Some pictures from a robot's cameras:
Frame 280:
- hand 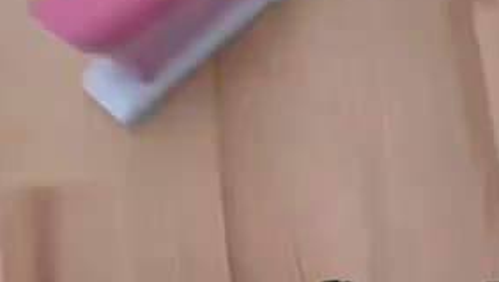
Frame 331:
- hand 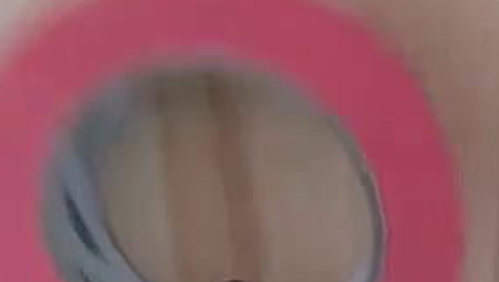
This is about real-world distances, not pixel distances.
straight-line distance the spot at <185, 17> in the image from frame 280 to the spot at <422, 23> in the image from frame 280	12.6 cm
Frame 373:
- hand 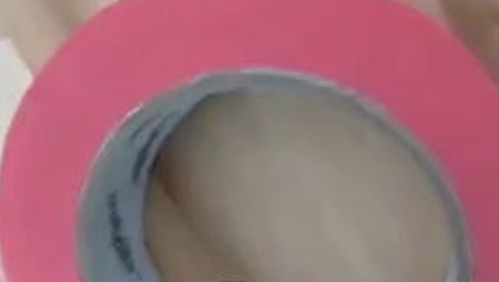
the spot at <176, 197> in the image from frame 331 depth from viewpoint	16.8 cm
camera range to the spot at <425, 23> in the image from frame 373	10.0 cm
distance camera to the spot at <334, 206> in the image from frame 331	15.8 cm
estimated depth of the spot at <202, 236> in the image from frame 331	16.9 cm
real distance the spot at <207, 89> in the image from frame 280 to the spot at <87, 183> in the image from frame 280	6.9 cm
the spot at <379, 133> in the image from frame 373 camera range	13.3 cm
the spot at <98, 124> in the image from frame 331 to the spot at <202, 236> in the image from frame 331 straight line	4.1 cm
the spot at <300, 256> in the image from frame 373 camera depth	14.4 cm
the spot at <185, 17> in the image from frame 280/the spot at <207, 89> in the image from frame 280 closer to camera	The spot at <185, 17> in the image from frame 280
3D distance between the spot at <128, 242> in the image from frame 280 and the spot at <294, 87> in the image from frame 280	10.5 cm
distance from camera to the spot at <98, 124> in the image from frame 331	16.9 cm
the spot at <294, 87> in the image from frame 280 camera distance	28.7 cm
